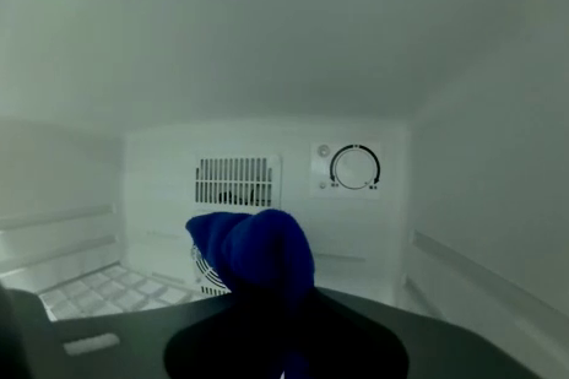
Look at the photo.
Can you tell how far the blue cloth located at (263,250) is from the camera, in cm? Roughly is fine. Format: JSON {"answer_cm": 9}
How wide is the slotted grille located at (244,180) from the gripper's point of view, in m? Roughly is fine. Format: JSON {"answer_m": 0.05}
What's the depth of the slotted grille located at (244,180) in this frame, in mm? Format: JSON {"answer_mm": 178}
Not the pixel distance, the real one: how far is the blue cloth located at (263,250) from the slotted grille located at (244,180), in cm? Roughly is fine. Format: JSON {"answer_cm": 10}
